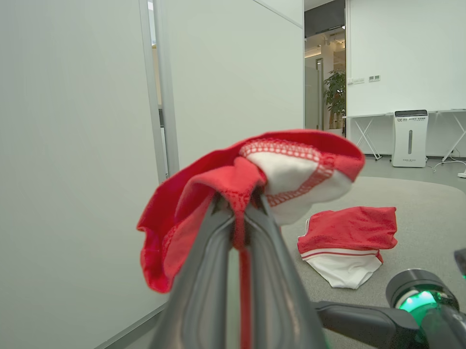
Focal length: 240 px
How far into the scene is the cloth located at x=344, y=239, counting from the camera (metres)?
0.46

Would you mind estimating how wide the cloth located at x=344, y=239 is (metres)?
0.17

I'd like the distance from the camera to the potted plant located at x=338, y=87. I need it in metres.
3.84

